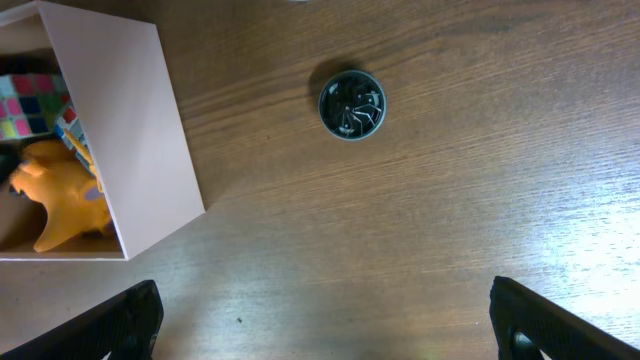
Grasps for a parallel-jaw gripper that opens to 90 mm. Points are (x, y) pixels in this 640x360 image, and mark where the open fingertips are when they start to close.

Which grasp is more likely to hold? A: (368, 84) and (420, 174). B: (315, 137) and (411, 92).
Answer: B

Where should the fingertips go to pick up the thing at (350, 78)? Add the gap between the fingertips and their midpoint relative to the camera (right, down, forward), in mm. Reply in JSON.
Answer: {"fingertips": [[337, 61], [372, 145]], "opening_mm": 74, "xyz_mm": [31, -61, 267]}

